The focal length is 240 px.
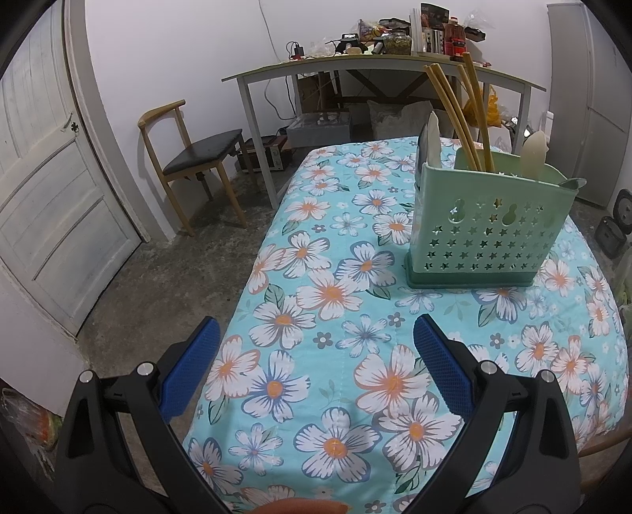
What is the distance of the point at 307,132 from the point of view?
1015 millimetres

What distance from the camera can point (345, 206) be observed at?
36.5cm

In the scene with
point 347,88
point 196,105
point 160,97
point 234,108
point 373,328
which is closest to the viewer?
point 373,328

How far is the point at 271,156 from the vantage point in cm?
152.3

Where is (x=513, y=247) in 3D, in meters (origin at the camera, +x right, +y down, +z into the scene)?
(0.205, -0.004, 0.194)

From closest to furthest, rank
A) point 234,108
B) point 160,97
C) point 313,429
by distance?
point 313,429 < point 160,97 < point 234,108

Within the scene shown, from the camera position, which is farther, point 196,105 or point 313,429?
point 196,105

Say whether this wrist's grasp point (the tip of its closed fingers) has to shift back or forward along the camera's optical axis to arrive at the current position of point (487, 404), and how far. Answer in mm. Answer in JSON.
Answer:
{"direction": "back", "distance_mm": 84}

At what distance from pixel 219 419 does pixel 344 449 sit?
4.55 inches

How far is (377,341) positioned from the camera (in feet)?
0.71

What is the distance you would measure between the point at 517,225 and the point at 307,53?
1.68m

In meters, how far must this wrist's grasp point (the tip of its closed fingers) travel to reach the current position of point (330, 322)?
0.11

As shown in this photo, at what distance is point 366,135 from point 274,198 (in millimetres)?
574

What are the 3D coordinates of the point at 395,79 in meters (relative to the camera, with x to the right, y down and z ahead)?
(0.543, -1.206, 1.323)

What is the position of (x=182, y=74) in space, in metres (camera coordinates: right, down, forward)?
(-0.778, -1.021, 0.952)

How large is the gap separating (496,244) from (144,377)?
281mm

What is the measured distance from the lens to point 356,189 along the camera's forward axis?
397 millimetres

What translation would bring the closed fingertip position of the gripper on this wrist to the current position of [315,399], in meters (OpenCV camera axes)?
(-0.002, 0.093, 0.053)

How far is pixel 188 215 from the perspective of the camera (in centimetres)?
131.0

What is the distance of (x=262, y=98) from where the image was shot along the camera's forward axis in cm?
167.8

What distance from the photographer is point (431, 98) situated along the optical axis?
52.77 inches

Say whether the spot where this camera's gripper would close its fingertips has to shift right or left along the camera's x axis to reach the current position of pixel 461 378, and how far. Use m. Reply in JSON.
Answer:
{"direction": "right", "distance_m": 0.049}

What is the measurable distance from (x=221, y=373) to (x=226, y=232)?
107.7 centimetres

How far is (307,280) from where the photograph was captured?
0.28 meters

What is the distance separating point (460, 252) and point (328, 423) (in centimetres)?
20.1

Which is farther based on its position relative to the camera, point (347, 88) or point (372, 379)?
point (347, 88)

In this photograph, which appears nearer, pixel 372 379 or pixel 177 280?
pixel 372 379
